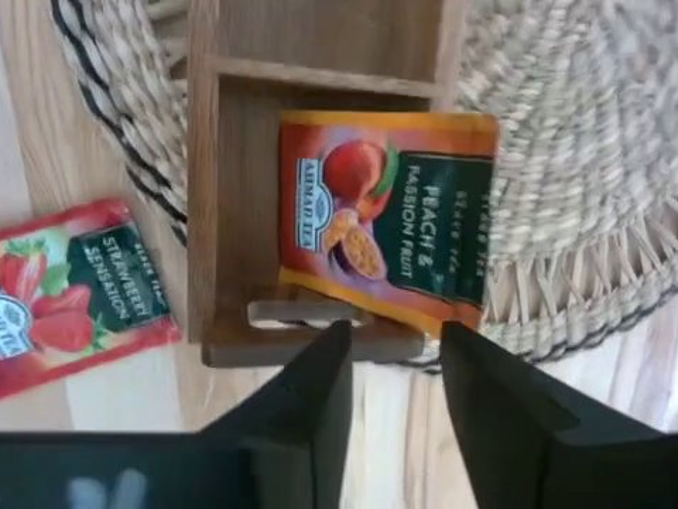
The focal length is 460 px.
Question: Under 150 millimeters from the camera, point (503,259)?
Answer: no

Question: Under 61 millimeters from the camera, the peach tea sachet at (387,221)?
Answer: no

Question: Under 80 millimeters from the camera, point (345,174)?
Answer: no

Question: Under 100 millimeters from the camera, point (324,224)?
Answer: no

Question: Under 300 millimeters from the camera, point (328,143)?
Answer: yes

